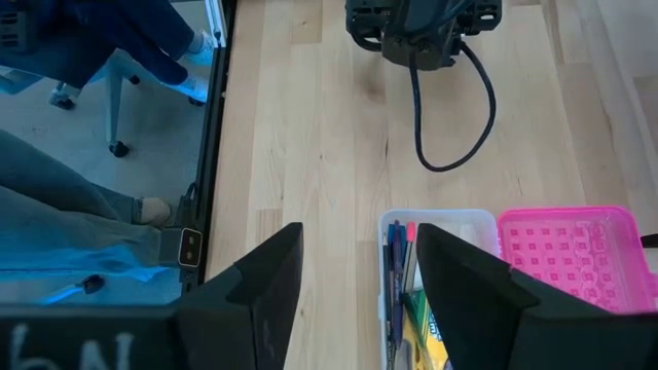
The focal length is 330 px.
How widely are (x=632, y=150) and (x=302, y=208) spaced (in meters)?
0.425

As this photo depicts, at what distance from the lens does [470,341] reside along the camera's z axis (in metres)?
0.075

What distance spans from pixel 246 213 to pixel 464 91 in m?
0.343

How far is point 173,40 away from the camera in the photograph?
3.423 ft

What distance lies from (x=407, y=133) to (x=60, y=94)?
5.433 feet

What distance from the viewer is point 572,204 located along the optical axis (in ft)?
1.326

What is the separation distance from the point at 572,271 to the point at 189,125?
138.1 centimetres

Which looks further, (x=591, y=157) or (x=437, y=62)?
(x=591, y=157)

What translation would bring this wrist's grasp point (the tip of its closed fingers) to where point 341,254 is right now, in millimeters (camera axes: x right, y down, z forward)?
(7, 68, 303)

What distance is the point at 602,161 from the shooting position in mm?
415

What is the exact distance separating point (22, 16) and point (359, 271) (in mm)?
1147

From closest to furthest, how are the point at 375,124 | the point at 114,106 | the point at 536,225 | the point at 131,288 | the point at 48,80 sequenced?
the point at 536,225
the point at 375,124
the point at 131,288
the point at 114,106
the point at 48,80

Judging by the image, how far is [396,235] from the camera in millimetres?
395

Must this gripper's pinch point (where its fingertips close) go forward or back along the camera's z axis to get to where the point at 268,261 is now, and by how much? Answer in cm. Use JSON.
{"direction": "back", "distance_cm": 3.2}

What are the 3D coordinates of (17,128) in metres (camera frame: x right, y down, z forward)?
(-1.397, -0.252, 1.484)

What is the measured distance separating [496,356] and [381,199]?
364mm

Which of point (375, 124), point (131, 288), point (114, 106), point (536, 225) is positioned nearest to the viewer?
point (536, 225)

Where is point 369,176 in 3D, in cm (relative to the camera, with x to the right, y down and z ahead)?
(5.5, -1.1, 43.9)

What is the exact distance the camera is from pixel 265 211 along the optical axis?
0.438 meters

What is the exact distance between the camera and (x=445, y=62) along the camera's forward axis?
1.220 feet

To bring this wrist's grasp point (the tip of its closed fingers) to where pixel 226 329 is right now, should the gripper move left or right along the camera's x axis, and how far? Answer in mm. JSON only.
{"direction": "left", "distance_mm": 25}

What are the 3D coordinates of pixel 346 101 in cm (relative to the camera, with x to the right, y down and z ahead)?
(2.7, -12.0, 47.5)

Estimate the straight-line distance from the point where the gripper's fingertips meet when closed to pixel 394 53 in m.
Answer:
0.262

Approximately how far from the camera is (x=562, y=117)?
17.24 inches

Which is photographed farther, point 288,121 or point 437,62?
point 288,121

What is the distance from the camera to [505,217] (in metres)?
0.396
